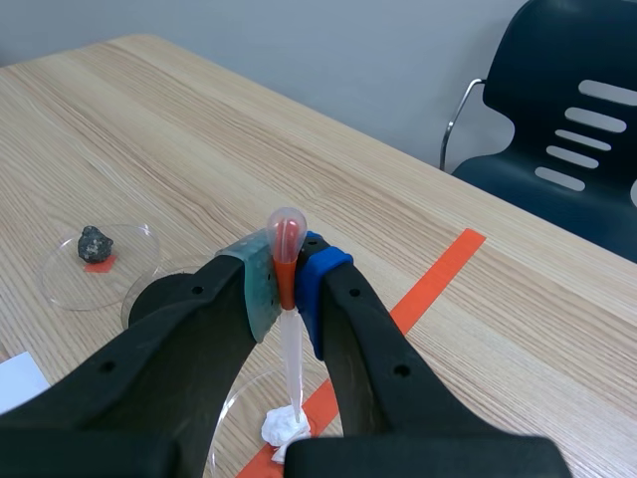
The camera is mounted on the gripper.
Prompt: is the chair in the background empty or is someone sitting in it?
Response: it's empty

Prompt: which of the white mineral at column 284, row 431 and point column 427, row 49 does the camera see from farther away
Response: point column 427, row 49

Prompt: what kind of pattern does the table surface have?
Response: it has a light wood grain pattern with thin streaks running along it.

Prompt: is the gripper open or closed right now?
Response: closed, on a dropper

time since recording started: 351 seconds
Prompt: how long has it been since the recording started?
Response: 351 seconds

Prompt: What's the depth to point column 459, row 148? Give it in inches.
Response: about 39.0 inches

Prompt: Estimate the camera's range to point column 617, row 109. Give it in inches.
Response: about 28.5 inches

